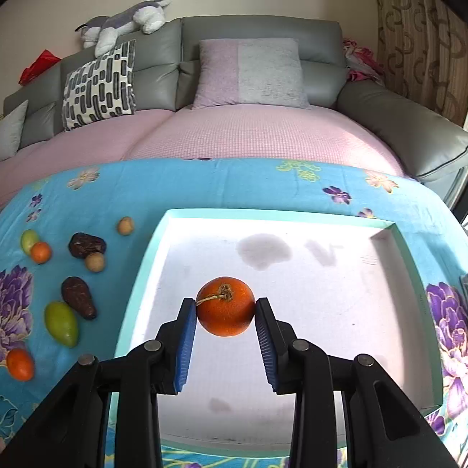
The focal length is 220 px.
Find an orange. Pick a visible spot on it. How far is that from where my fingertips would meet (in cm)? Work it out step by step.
Where the fingertips would meet: at (225, 308), depth ≈ 12.9 cm
Orange: at (225, 301), depth ≈ 10.8 cm
Ahead = object depth - fingertip depth = 10.8 - 12.9 = -2.1 cm
Right of the fingertips ≈ 0.0 cm
Down from the fingertips ≈ -1.0 cm
Total distance = √(ahead² + right² + down²) = √((-2.1)² + 0.0² + (-1.0)²) = 2.3 cm
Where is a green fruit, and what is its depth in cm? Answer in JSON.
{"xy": [61, 324], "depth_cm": 16.6}
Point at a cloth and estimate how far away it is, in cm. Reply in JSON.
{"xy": [61, 205], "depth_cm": 33.2}
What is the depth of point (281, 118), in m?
0.502
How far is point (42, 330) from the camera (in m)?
0.181
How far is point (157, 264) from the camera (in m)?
0.224
